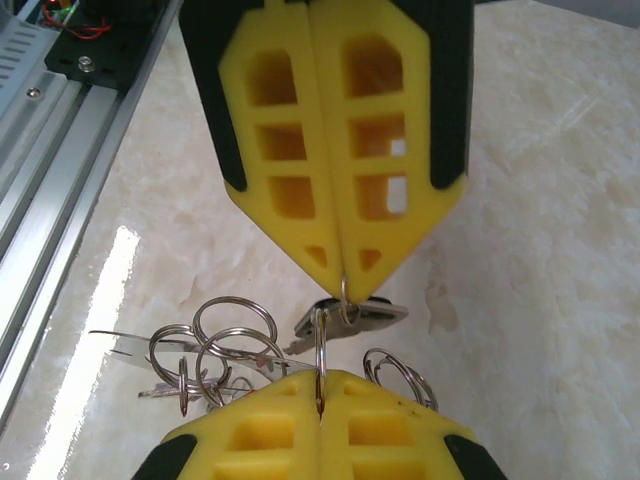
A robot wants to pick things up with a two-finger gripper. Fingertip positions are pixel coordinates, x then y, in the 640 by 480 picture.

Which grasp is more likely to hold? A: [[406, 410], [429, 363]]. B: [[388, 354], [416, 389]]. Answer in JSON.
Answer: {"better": "A", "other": "too_narrow"}

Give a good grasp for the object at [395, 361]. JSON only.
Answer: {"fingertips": [[394, 391], [410, 353]]}

